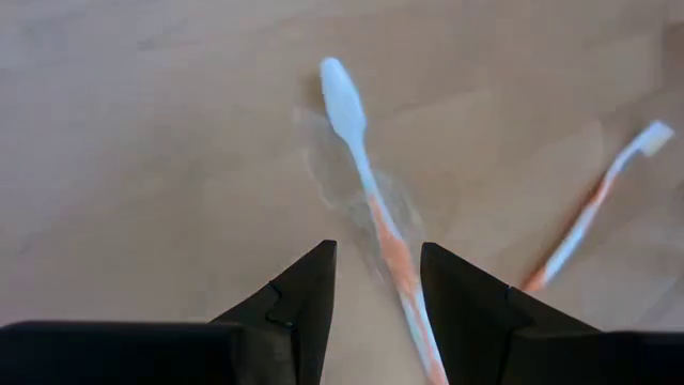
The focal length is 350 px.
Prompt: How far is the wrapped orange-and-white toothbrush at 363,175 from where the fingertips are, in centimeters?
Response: 5.6 centimeters

